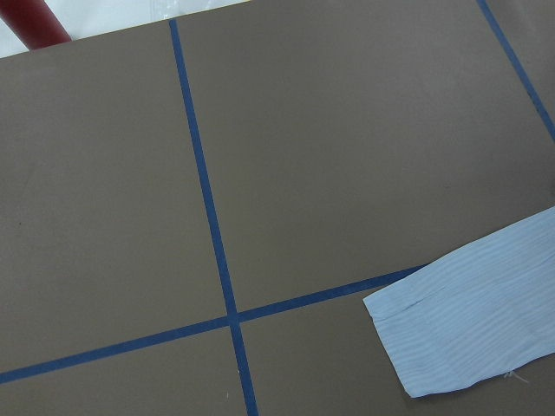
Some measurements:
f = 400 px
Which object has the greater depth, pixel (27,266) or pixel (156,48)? pixel (156,48)
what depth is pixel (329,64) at roughly 50.5 cm
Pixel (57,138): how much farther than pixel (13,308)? roughly 6.5 cm
